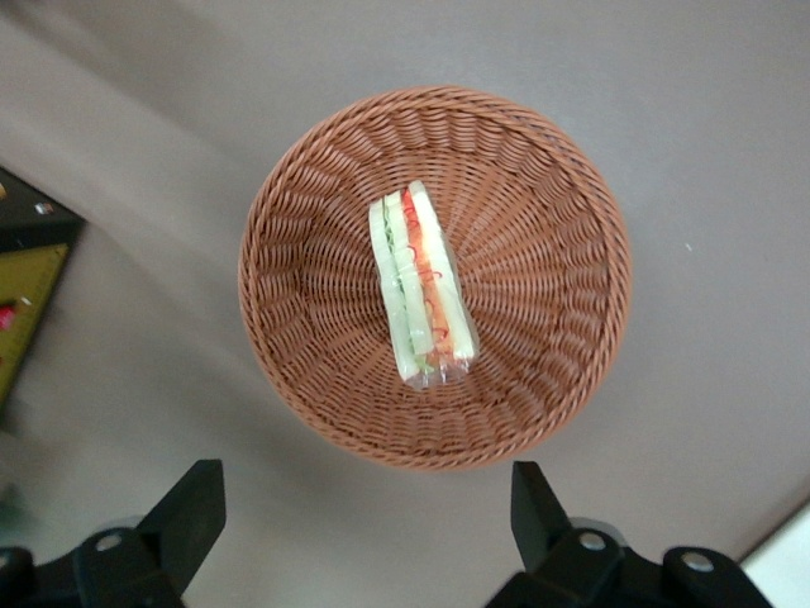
delta to the sandwich (gripper frame) (centimeters; positive means right and down and forward): 2.2, -4.1, 17.0
forward end effector travel left to the basket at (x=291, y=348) (centimeters): 24.7
end effector lateral offset to the basket (centimeters; count right as positive): -8.4
